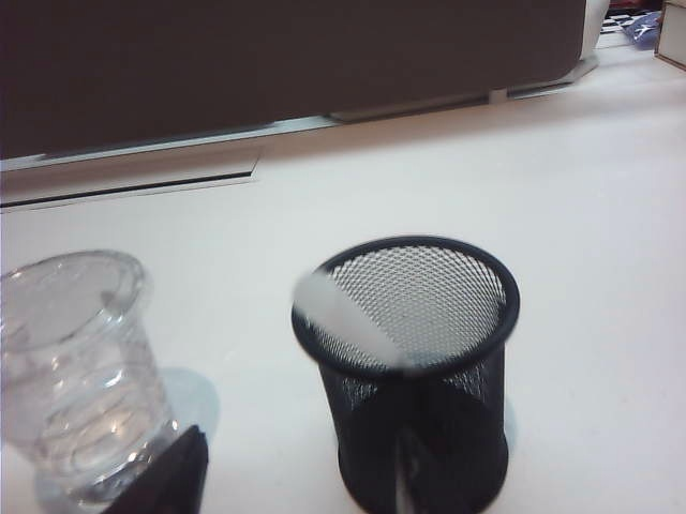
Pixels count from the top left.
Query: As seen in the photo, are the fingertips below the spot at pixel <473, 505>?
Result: No.
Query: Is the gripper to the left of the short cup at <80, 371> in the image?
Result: no
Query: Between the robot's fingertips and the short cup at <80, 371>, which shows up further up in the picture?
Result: The short cup at <80, 371> is further up in the picture.
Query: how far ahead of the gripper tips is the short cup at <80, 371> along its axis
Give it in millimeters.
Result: Roughly 75 mm ahead of the tips.
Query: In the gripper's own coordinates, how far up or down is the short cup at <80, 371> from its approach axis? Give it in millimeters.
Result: Go 57 mm down.
